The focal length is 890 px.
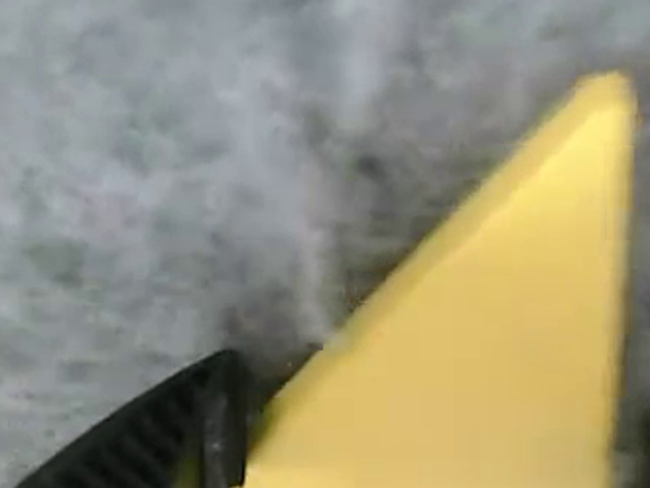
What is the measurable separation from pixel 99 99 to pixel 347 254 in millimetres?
35

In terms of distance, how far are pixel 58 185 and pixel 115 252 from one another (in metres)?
0.011

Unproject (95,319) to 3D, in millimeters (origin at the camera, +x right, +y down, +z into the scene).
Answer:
(-31, 10, 118)

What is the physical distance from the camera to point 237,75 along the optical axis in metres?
0.100

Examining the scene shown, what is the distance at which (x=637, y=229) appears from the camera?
10.4 centimetres

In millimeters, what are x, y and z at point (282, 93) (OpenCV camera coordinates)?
(-5, -17, 100)

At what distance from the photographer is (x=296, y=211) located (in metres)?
0.107

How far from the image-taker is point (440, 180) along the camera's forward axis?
0.103 metres

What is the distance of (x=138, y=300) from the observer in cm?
11.6

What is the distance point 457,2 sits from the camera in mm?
94

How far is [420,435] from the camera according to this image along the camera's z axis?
11.3 cm

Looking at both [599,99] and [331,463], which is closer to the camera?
[599,99]

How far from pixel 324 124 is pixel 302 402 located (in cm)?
3.6

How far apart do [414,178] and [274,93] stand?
0.019 m

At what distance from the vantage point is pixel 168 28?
9.8 centimetres

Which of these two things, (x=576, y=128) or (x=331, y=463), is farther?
(x=331, y=463)

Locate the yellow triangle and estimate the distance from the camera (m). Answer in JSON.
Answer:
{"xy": [489, 418], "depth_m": 0.110}
